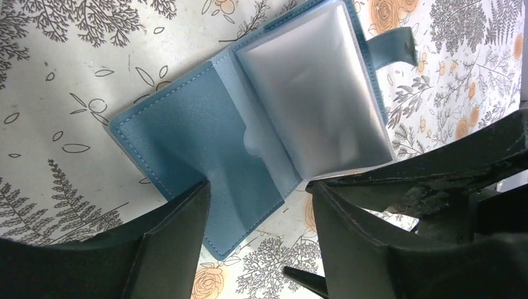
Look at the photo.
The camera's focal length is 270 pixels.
> What's the distance between the gripper's fingertips and the card holder at x=197, y=134?
1.8 inches
